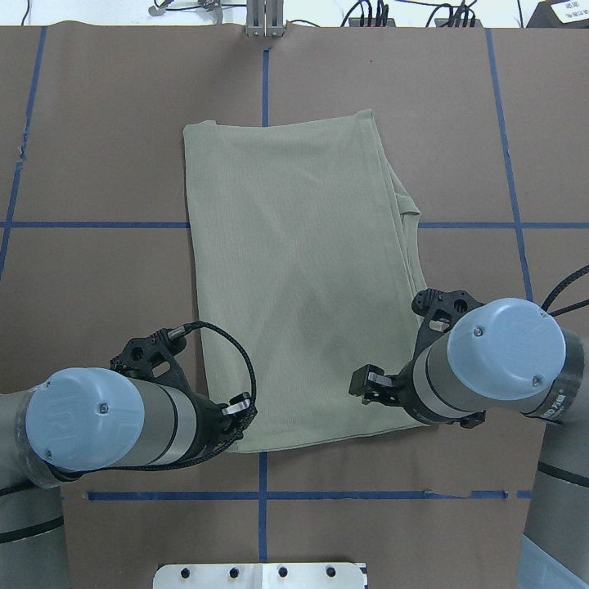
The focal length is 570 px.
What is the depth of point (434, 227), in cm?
90.0
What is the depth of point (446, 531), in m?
0.744
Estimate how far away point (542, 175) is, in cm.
93.6
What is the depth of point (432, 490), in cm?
76.2
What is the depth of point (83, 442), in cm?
41.5
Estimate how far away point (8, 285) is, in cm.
85.8
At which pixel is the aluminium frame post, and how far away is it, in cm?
(264, 18), 99.1 cm
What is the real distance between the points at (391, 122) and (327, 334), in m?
0.399
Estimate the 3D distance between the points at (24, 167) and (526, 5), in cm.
104.7
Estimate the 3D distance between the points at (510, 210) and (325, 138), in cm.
31.8
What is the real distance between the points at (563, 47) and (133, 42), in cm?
77.1
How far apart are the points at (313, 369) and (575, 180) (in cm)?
53.7
